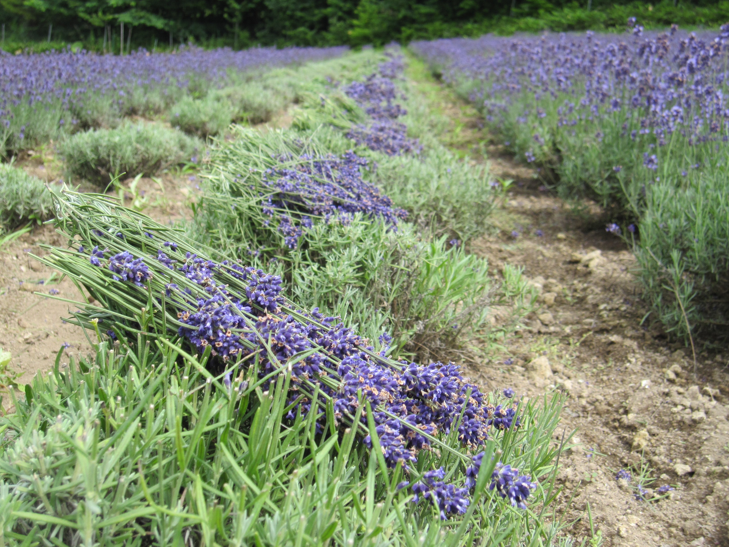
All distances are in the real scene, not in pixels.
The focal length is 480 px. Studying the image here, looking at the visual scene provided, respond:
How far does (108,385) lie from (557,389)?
1686 millimetres

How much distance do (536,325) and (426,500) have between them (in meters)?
1.63

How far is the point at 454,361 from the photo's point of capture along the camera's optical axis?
2.01 meters

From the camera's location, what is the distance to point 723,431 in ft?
5.67

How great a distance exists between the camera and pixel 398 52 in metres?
14.7

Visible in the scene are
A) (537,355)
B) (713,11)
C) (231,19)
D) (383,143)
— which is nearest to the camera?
(537,355)

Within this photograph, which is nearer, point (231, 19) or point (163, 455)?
point (163, 455)

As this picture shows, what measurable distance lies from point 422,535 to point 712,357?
73.8 inches

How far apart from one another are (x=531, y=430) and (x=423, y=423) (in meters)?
0.37

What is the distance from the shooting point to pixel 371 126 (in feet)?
12.9

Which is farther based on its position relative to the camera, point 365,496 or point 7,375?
point 7,375

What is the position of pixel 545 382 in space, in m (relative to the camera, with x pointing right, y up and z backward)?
(0.77, -0.46, -2.04)

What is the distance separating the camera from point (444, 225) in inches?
114

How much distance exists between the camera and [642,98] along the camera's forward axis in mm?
3312

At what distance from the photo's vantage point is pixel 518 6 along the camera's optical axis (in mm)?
19406

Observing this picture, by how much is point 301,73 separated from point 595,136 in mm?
5452

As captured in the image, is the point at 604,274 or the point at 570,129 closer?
the point at 604,274

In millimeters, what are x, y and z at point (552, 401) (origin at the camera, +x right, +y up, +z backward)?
(529, -359, -1351)

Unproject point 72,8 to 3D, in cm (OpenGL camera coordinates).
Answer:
(-1176, 1065, -1934)

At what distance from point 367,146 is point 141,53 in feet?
18.8

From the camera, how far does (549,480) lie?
4.34 feet

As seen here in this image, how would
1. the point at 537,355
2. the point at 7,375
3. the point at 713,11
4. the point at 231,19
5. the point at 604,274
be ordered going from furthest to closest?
1. the point at 231,19
2. the point at 713,11
3. the point at 604,274
4. the point at 537,355
5. the point at 7,375

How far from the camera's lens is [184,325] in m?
1.13
